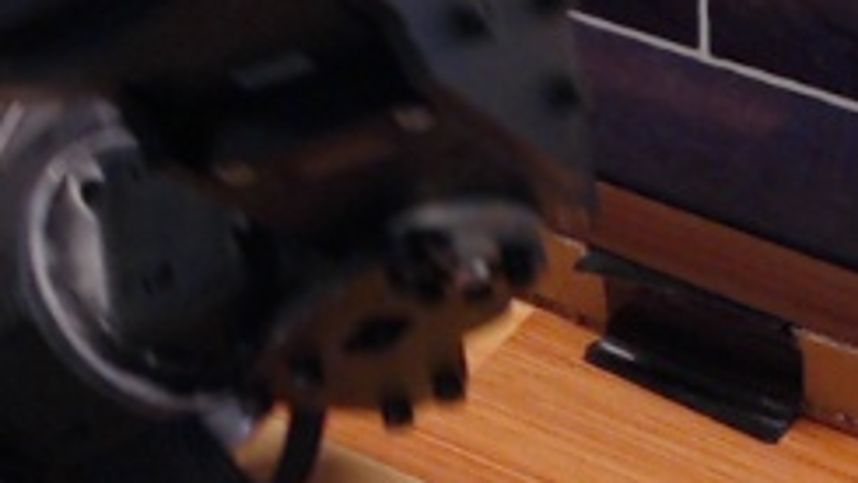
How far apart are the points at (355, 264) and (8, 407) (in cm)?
9.0
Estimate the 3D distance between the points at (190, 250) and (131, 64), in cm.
9.6
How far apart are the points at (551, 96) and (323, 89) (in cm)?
2.9
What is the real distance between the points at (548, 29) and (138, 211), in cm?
7.1
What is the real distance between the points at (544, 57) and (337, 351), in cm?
5.5
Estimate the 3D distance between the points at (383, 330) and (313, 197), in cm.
4.4
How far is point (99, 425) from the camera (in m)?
0.317
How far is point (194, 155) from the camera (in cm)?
22.9
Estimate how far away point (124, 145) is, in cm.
30.2
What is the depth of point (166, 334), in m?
0.284
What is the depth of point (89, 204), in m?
0.295
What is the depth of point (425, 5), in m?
0.216
